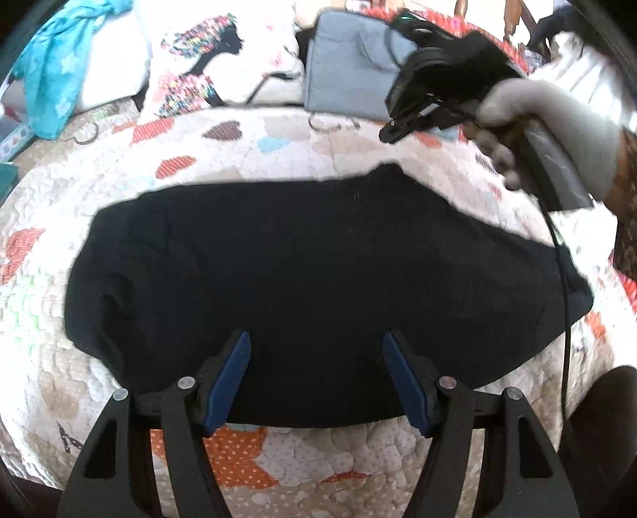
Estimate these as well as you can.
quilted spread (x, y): (358, 144)
